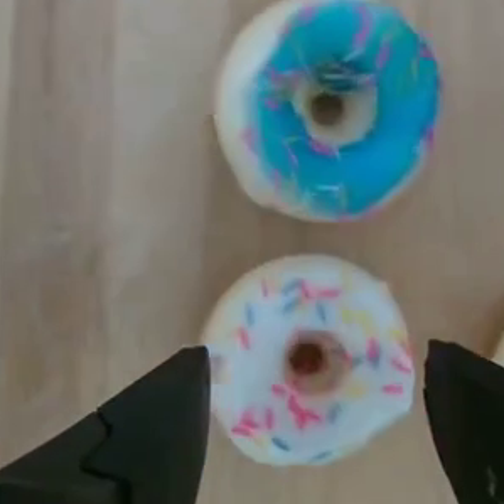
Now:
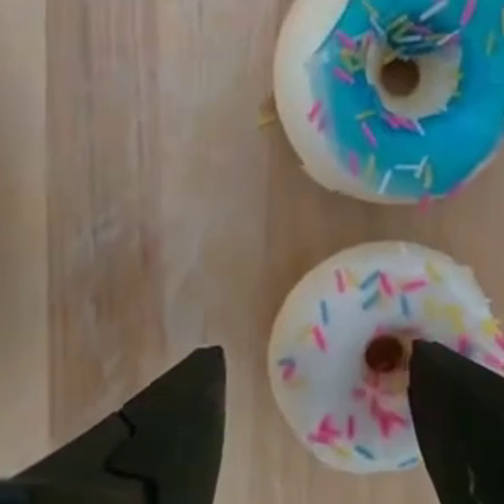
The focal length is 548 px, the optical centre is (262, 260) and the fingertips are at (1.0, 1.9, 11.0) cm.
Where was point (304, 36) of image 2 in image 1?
[240, 68]
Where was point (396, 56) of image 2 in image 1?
[324, 91]
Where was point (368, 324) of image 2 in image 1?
[288, 327]
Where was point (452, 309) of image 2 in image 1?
[365, 316]
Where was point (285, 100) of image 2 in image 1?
[224, 123]
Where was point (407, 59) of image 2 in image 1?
[332, 95]
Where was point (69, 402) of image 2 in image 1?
[12, 393]
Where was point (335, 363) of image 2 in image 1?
[258, 361]
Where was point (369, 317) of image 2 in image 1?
[290, 320]
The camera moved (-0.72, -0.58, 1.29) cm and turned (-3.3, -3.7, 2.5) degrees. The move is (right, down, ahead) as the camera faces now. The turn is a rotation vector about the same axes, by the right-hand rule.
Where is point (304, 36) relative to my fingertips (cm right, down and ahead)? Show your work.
In image 1: (240, 68)
Lens distortion: small
With the camera's turn undone = (240, 68) rotated by (3.3, 3.7, -2.5) degrees = (266, 32)
Shift in x = 266 − 304 = -38 px
Pixels from centre = 266 − 262 = 4 px
Depth = (focal length × move right − pixels from centre × move ahead) ÷ shift = (548 × (-0.72) − 4 × 1.29) ÷ (-38) = (-394.56 − 5.16) ÷ (-38) = -399.72 ÷ (-38) = 10.5 cm
Right of the camera = (x − centre x) × depth ÷ focal length = (304 − 262) × 10.5 ÷ 548 = 0.8 cm
Down from the camera = (y − centre y) × depth ÷ focal length = (36 − 260) × 10.5 ÷ 548 = -4.3 cm
Offset = (right, down, depth) − fingertips = (0.8, -4.3, 10.5) − (1.0, 1.9, 11.0) = (-0.2, -6.2, -0.5) cm
Between the fingers? no
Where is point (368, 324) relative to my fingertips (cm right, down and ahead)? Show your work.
In image 1: (288, 327)
Lens distortion: small
With the camera's turn undone = (288, 327) rotated by (3.3, 3.7, -2.5) degrees = (326, 293)
Shift in x = 326 − 368 = -42 px
Pixels from centre = 326 − 262 = 64 px
Depth = (focal length × move right − pixels from centre × move ahead) ÷ shift = (548 × (-0.72) − 64 × 1.29) ÷ (-42) = (-394.56 − 82.56) ÷ (-42) = -477.12 ÷ (-42) = 11.4 cm
Right of the camera = (x − centre x) × depth ÷ focal length = (368 − 262) × 11.4 ÷ 548 = 2.2 cm
Down from the camera = (y − centre y) × depth ÷ focal length = (324 − 260) × 11.4 ÷ 548 = 1.3 cm
Offset = (right, down, depth) − fingertips = (2.2, 1.3, 11.4) − (1.0, 1.9, 11.0) = (1.2, -0.6, 0.4) cm
Between the fingers? maybe
